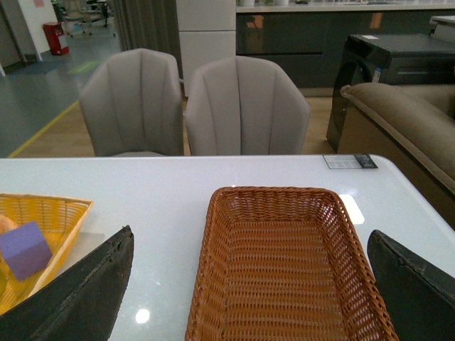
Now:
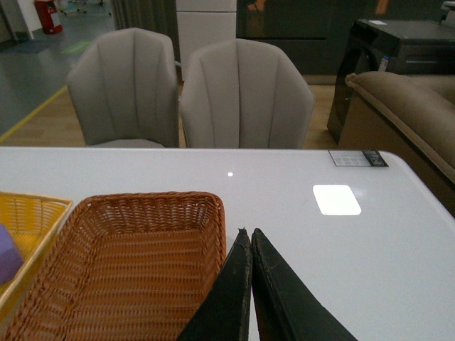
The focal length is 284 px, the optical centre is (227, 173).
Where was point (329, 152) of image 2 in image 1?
[323, 156]
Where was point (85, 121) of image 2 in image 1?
[96, 135]
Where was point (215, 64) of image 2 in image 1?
[217, 79]
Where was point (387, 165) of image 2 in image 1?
[376, 167]
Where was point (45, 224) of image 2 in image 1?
[68, 223]
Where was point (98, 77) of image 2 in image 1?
[108, 94]
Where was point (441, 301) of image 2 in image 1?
hidden
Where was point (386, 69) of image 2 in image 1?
[379, 81]
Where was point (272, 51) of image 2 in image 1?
[270, 66]
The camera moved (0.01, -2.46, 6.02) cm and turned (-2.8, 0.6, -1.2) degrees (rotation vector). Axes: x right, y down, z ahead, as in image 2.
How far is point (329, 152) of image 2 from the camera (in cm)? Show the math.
Same point in image 1: (323, 156)
Lens distortion: small
With the camera's turn undone = (323, 156) rotated by (2.8, -0.6, 1.2) degrees = (321, 144)
Shift in x = 321 − 329 = -8 px, too small to triangulate
Estimated depth ≈ 77.3 cm
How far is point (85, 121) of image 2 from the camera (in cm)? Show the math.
Same point in image 1: (96, 135)
Lens distortion: small
With the camera's turn undone = (96, 135) rotated by (2.8, -0.6, 1.2) degrees = (92, 118)
Shift in x = 92 − 85 = 7 px, too small to triangulate
Estimated depth ≈ 112.1 cm
